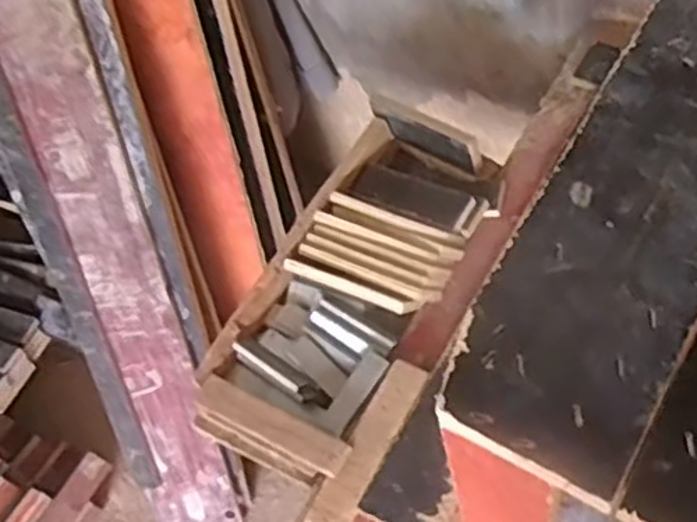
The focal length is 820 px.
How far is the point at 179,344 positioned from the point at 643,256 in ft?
3.469

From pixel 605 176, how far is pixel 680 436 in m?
0.115

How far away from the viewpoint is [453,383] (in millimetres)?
310

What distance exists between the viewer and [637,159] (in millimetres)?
341

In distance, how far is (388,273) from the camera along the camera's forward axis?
3.054 feet

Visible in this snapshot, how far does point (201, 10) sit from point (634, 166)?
0.889 metres

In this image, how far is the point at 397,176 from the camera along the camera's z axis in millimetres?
1008

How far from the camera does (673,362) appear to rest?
29.6cm

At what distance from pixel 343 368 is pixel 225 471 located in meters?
0.634

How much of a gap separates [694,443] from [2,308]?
1537 millimetres

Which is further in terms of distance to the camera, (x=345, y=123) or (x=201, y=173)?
(x=345, y=123)

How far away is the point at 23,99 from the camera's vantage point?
1.104 m

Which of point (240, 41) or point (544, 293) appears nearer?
point (544, 293)

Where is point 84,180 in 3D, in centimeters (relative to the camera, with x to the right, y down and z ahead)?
(-35.3, -11.0, 115.9)

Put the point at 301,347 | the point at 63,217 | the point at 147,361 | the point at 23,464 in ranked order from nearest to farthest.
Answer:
the point at 301,347 → the point at 63,217 → the point at 147,361 → the point at 23,464

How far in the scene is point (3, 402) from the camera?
156.1cm

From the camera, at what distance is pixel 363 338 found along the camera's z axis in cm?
92.3

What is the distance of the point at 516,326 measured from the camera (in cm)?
31.4

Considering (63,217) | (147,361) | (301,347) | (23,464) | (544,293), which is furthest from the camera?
(23,464)

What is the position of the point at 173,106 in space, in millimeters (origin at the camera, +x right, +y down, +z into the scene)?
(-251, -224, 1226)

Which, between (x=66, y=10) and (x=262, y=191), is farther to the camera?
(x=262, y=191)

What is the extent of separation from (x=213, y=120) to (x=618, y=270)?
0.979m

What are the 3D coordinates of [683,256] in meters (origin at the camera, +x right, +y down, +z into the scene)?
(0.134, -0.002, 0.316)
